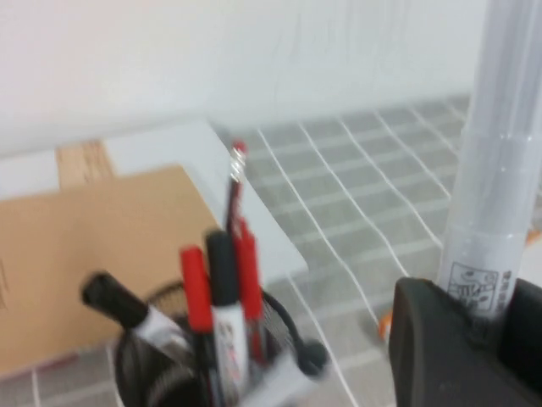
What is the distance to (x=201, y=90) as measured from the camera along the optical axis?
1.665 feet

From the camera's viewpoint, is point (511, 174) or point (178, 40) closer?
point (511, 174)

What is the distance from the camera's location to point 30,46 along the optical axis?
42.3cm

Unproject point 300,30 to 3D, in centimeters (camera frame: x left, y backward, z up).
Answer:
(-3.4, -49.9, 17.5)

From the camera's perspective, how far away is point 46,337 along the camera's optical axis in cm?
33.8

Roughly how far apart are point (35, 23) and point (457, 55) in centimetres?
44.7

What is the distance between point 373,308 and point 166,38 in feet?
0.960

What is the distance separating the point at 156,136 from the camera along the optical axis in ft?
1.659

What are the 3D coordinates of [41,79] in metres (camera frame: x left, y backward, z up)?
(0.192, -0.446, 0.113)

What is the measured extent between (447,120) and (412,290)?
55.4 cm

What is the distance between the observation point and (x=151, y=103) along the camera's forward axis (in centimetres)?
49.7

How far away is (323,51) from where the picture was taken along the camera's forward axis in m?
0.526

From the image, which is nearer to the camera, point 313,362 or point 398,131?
point 313,362

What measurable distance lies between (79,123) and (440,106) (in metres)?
0.420

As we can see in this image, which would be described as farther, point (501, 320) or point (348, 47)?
point (348, 47)

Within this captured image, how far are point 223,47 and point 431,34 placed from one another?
23.7 centimetres

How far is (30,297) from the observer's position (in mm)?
357

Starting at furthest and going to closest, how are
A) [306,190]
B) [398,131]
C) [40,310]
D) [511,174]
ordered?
[398,131], [306,190], [40,310], [511,174]

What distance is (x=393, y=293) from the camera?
16.54 inches

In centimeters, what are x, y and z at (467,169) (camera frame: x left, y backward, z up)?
(-3.9, -9.9, 0.8)

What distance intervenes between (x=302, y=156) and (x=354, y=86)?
10.6cm

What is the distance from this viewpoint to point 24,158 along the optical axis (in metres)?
0.472

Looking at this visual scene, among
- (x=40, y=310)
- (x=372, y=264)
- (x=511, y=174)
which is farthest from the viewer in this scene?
(x=372, y=264)
